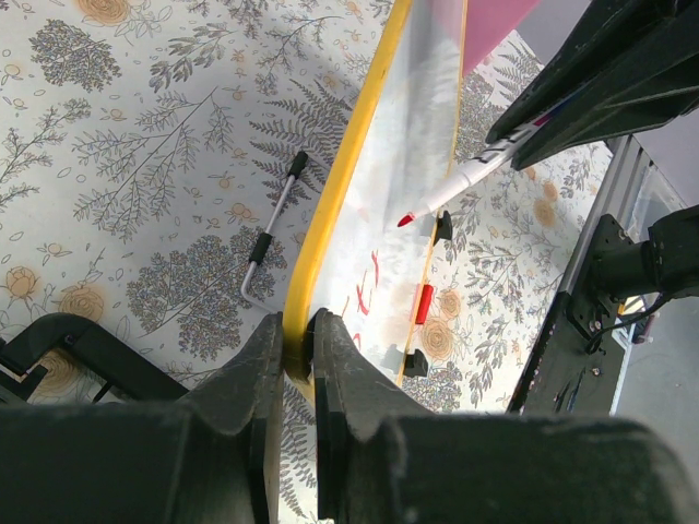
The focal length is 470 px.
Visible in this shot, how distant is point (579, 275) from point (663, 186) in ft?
1.15

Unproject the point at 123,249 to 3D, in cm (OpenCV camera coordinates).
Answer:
(-16.1, -0.9, 32.2)

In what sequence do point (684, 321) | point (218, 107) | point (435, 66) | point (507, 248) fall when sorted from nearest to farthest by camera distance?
point (435, 66) → point (218, 107) → point (507, 248) → point (684, 321)

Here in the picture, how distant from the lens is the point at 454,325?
1.563ft

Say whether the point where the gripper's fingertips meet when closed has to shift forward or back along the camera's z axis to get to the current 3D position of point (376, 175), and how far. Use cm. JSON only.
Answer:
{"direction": "forward", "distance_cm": 4.0}

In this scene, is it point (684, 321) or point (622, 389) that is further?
point (684, 321)

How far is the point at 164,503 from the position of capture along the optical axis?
2.9 cm

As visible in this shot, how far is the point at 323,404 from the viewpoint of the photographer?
77 mm

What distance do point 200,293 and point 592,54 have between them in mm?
278

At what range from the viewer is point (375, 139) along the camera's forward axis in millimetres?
172

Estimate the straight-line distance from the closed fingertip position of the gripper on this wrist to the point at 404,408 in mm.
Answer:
74

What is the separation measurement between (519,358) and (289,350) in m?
0.46

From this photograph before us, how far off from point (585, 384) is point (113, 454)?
61.1 cm

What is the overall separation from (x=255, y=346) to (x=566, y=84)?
0.18m

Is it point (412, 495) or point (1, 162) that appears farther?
point (1, 162)

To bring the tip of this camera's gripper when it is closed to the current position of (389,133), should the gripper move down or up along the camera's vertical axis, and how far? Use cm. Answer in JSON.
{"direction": "up", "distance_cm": 7.4}

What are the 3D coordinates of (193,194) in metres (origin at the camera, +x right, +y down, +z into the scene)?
(-0.124, -0.053, 0.363)

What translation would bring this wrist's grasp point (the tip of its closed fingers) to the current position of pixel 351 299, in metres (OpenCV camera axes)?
(0.015, -0.006, 0.035)

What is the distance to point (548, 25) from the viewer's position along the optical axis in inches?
28.15

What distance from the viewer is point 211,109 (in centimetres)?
39.4

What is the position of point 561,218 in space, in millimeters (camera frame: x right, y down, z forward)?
(274, -56, 633)

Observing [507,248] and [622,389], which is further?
[622,389]

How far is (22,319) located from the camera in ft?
0.91

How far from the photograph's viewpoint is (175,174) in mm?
360

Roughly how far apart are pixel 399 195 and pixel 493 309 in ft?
1.02

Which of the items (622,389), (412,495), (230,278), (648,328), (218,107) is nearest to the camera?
(412,495)

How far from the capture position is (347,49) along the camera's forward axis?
50.5 cm
